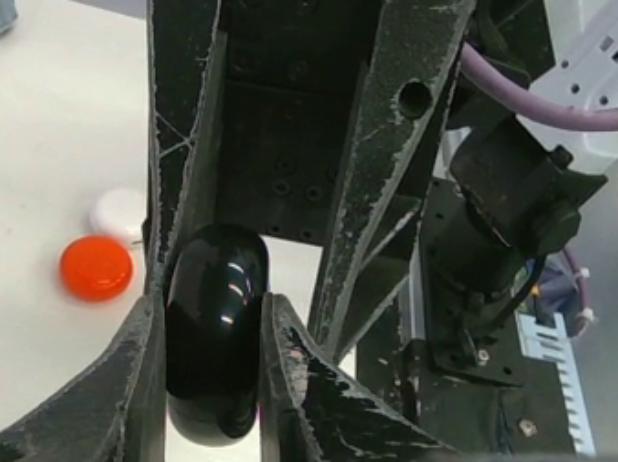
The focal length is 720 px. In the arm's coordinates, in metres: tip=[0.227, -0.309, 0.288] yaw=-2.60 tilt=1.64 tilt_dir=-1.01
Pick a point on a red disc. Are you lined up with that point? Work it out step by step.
Red disc: at (94, 263)
Going straight down, the gripper lands at: (213, 309)
Gap right in the picture ≈ -0.039 m
Gap up in the picture ≈ 0.214 m
Picture right, in the arm's axes = (cos(yaw), sin(yaw)) = (cos(-2.60), sin(-2.60)) = (-0.857, -0.516)
Picture up, in the arm's axes = (-sin(yaw), cos(yaw)) = (0.516, -0.857)
Move = gap right × picture right + gap up × picture up = -0.039 × (-0.857, -0.516) + 0.214 × (0.516, -0.857) = (0.144, -0.163) m
New position = tip + move = (0.227, -0.309) + (0.144, -0.163) = (0.371, -0.472) m
Distance to move = √(0.144² + (-0.163)²) = 0.217 m
Lined up (within 0.02 m)? 0.217 ≥ 0.02, so no
